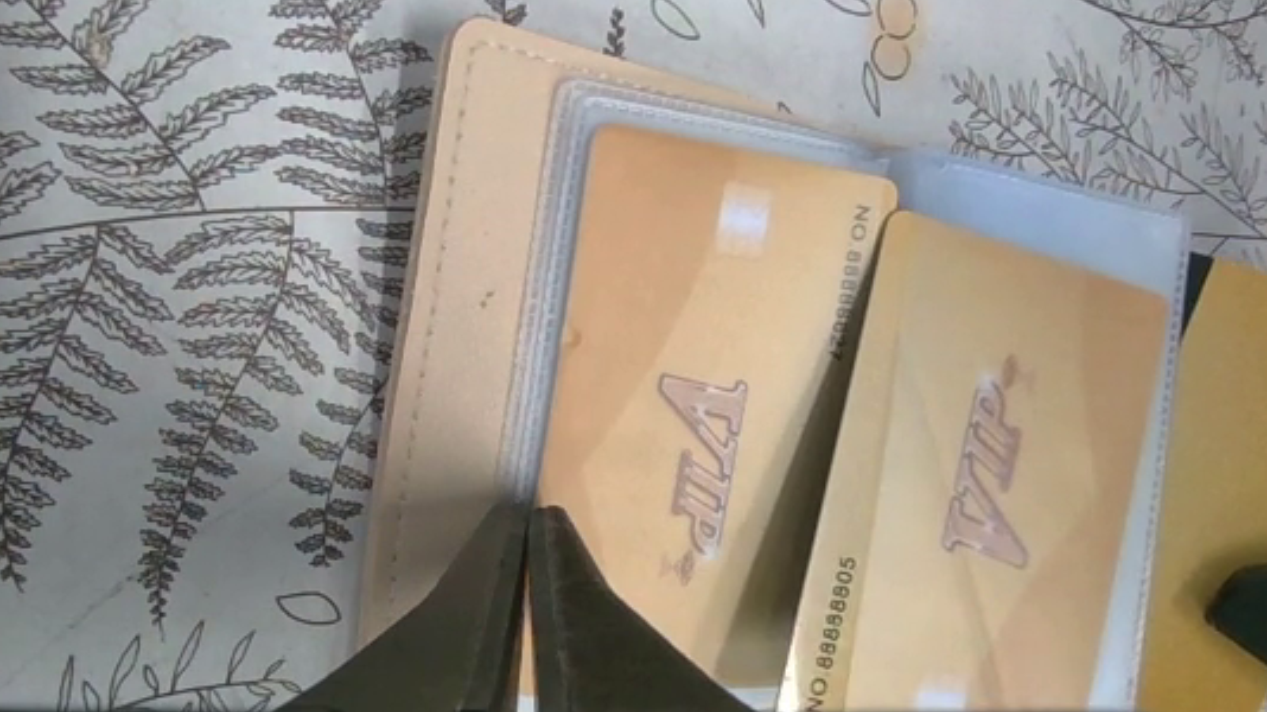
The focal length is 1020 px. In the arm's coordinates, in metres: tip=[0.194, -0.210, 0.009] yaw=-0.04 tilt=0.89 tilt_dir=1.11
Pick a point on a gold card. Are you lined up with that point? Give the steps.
Gold card: pixel (724, 240)
Where the gripper would land if lowered straight down: (509, 520)
Offset right in the image ≈ 0.030 m
Offset up in the image ≈ 0.042 m
Image right, in the arm's axes = (cos(yaw), sin(yaw)) = (cos(-0.04), sin(-0.04)) = (0.999, -0.040)
Image up, in the arm's axes = (-sin(yaw), cos(yaw)) = (0.040, 0.999)
Move = offset right * image right + offset up * image up = 0.030 * (0.999, -0.040) + 0.042 * (0.040, 0.999) = (0.032, 0.041) m
Target = tip + move = (0.194, -0.210) + (0.032, 0.041) = (0.226, -0.169) m
Length of the move = sqrt(0.032^2 + 0.041^2) = 0.052 m
Lined up (within 0.02 m)? 0.052 >= 0.02, so no
